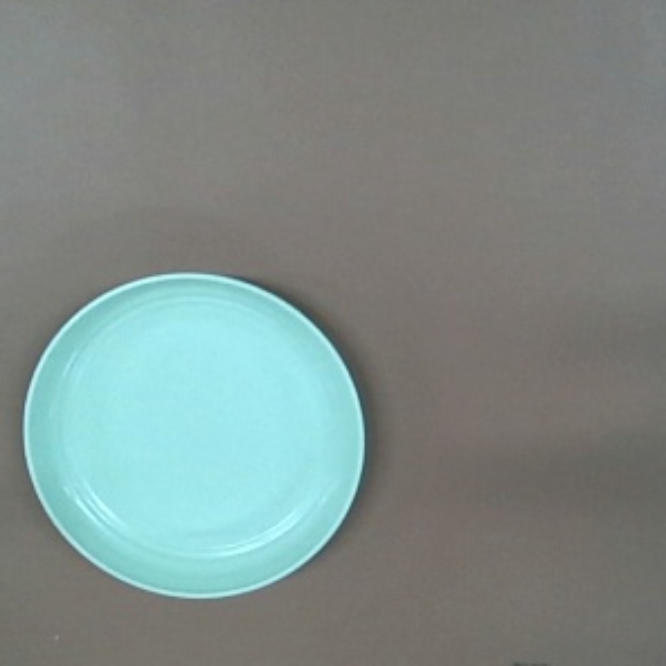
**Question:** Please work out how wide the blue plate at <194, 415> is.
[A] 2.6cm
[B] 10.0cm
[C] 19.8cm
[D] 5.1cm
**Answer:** C

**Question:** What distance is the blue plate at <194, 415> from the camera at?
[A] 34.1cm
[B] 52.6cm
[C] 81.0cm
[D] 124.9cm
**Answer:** B

